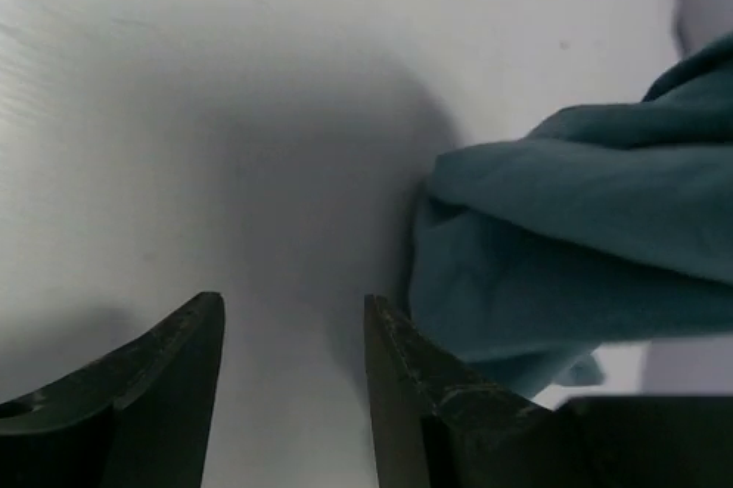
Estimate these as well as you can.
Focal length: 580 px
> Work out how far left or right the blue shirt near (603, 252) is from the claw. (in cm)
Right 9.9 centimetres.
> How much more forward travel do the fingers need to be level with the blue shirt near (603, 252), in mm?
About 33 millimetres.
